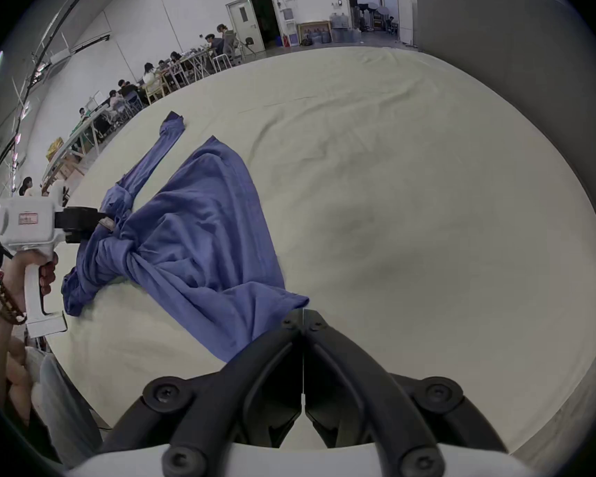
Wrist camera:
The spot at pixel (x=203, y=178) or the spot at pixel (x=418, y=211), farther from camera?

the spot at pixel (x=203, y=178)

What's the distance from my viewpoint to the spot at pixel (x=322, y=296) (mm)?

about 161 millimetres

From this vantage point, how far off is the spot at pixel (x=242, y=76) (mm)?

about 608 millimetres

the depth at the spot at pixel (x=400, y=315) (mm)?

about 141 millimetres

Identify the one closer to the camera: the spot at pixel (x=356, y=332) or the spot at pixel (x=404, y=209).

the spot at pixel (x=356, y=332)

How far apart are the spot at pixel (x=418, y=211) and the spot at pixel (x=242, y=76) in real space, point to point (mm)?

about 845 millimetres

